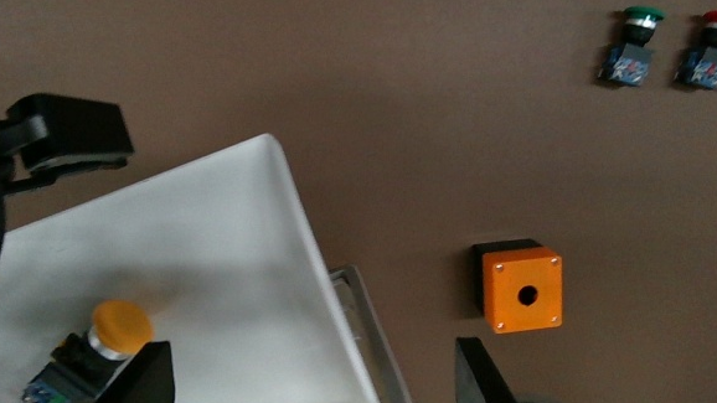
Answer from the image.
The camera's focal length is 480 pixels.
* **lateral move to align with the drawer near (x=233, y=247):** Left: 5.9 centimetres
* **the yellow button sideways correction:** Left: 12.3 centimetres
